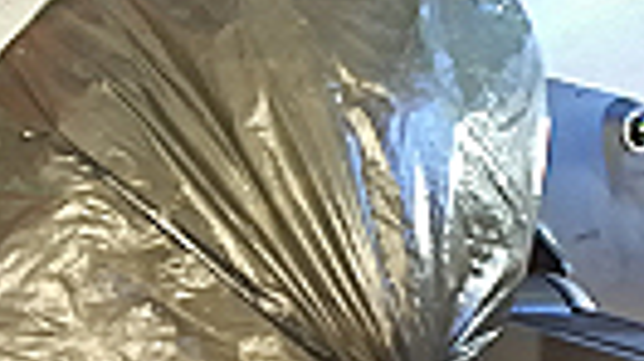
nearer of the point at (x=163, y=275) and the point at (x=587, y=217) ... the point at (x=163, y=275)
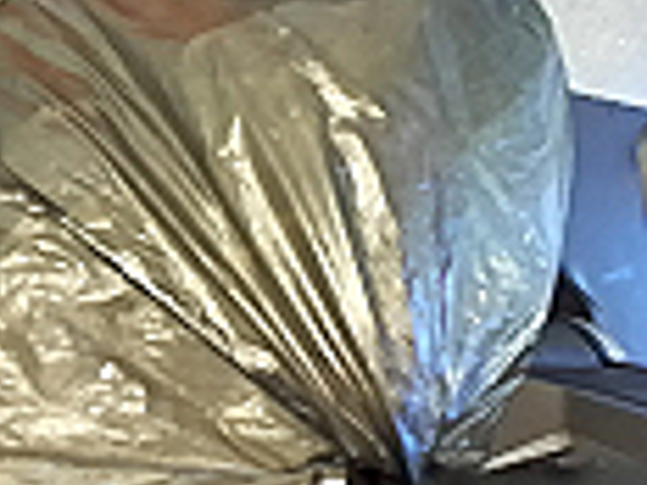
nearer of the point at (x=599, y=420) and the point at (x=460, y=376) ... the point at (x=460, y=376)
